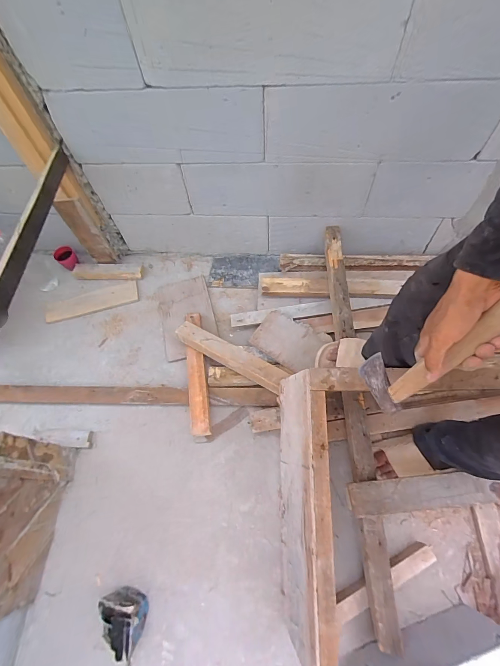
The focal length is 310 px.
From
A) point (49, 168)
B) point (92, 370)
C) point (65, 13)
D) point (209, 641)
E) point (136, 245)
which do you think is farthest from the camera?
point (136, 245)

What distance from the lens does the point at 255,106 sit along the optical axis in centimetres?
81.5

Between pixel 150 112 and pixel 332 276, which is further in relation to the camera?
pixel 332 276

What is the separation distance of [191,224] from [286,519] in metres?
1.04

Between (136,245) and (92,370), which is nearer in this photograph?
(92,370)

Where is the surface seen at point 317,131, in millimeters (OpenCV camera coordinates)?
(185, -557, 853)

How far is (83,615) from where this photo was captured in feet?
2.71

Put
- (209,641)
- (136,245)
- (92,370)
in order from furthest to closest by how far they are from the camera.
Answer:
(136,245) → (92,370) → (209,641)

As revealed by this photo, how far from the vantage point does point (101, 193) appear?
1.13 meters

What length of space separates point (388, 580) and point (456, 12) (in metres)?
1.24

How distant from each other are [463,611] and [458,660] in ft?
0.57

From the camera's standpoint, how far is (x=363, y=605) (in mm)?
762

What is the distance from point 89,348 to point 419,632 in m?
1.30

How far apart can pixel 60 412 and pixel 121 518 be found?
0.42 metres

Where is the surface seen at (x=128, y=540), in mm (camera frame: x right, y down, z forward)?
(-350, 598, 892)

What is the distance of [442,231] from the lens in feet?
3.64

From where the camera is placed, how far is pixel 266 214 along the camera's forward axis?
1.12m

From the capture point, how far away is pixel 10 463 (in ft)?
2.45

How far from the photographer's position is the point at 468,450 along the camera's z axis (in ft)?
2.46

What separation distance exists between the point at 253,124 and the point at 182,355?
773mm

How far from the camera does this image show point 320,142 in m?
0.88

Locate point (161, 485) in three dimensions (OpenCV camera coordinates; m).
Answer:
(-0.276, 0.476, 0.965)

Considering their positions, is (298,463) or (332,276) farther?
(332,276)
